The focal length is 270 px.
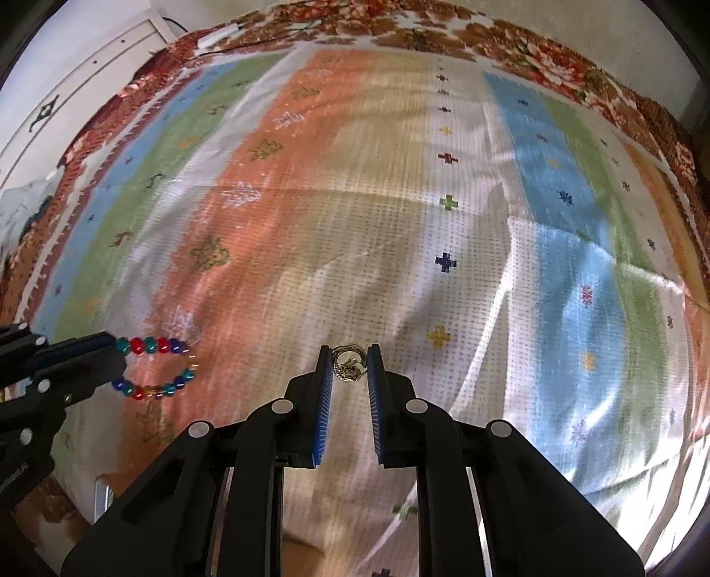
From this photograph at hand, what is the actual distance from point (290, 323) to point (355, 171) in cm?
14.6

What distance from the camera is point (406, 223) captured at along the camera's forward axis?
0.203 m

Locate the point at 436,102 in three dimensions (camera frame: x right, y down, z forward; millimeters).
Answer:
(106, -243, 280)

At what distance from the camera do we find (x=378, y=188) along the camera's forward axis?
0.719ft

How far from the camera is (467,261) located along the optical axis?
0.190 metres

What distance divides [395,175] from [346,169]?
0.045 metres

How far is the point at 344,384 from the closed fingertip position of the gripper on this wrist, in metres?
0.040

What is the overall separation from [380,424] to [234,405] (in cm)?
12.6

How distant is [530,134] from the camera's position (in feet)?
0.844

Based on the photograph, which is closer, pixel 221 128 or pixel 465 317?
pixel 465 317

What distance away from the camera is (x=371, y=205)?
212 mm

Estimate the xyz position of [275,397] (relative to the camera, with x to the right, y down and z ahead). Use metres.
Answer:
(-0.050, 0.067, 0.159)

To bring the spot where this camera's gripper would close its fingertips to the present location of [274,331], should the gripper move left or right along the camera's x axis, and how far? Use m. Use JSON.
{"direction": "left", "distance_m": 0.055}

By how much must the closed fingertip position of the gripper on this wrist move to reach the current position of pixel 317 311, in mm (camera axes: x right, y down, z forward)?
(-26, -22, 54)

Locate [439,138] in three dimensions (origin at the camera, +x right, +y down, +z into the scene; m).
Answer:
(0.090, -0.161, 0.246)

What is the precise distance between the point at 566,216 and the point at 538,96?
0.335m

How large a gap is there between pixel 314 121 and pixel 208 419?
1.016 ft

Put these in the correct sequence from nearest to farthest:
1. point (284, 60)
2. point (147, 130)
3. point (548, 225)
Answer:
point (548, 225) → point (147, 130) → point (284, 60)

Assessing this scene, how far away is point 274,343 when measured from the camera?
175 millimetres

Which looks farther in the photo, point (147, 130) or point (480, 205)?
point (147, 130)

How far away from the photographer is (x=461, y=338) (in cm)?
16.8

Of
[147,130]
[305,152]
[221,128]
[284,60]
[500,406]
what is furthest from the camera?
[284,60]

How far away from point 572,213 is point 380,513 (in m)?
0.307

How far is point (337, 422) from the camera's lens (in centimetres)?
15.2

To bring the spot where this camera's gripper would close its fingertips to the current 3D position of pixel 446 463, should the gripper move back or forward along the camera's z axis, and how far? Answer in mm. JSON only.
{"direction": "back", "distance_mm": 75}

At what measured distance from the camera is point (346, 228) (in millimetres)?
205

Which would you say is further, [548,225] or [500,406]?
[548,225]
